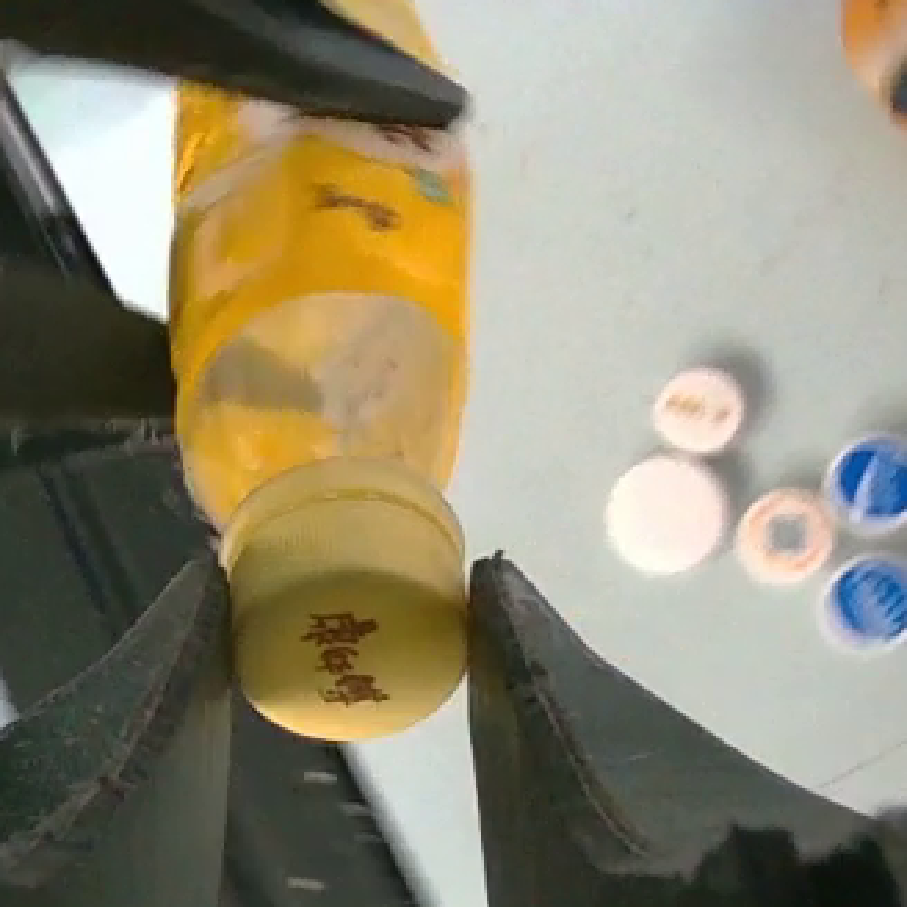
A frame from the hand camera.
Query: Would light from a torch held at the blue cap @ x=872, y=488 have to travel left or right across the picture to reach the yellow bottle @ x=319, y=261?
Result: left
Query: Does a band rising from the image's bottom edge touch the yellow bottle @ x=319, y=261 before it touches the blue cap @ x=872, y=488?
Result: no
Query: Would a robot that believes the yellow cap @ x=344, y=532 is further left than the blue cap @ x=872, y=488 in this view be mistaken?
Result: no
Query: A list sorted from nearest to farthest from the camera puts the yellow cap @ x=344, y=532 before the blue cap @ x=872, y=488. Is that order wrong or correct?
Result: correct
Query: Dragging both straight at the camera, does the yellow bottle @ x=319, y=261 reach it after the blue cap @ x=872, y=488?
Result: no
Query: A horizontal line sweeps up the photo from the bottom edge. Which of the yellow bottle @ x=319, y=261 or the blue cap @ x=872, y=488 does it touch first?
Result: the blue cap
